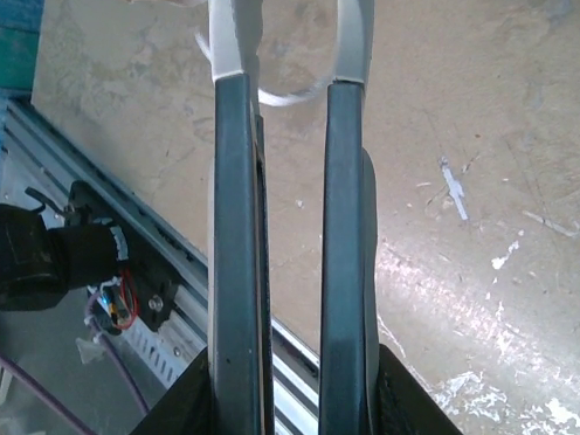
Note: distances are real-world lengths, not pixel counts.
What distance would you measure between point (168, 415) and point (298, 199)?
0.266 meters

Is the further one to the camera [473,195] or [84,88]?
[84,88]

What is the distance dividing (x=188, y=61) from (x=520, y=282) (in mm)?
304

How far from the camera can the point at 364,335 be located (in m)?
0.077

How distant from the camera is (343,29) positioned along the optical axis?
9.2 cm

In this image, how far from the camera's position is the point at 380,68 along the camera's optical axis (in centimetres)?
27.9

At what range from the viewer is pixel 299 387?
0.074m

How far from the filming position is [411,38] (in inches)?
10.44

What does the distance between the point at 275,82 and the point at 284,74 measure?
1.0 centimetres

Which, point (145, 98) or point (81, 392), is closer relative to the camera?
point (145, 98)

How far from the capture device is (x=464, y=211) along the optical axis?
256 millimetres

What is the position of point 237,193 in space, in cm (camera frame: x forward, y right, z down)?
(8.3, -0.9, -0.4)

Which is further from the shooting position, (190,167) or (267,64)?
(190,167)

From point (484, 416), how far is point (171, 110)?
0.336m

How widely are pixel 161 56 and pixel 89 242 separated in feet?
0.609

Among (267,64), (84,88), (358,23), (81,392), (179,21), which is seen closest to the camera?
(358,23)

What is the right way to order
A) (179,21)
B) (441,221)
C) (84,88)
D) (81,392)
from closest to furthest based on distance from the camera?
1. (441,221)
2. (179,21)
3. (84,88)
4. (81,392)

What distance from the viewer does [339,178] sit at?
0.084 meters

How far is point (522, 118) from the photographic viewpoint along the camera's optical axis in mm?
233

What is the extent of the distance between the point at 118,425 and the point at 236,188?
1.727ft

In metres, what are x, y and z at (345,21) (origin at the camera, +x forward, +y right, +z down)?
(0.092, 0.011, -0.040)

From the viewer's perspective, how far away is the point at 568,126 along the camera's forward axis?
221 millimetres

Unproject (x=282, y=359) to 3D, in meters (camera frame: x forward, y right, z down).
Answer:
(0.084, -0.001, 0.026)
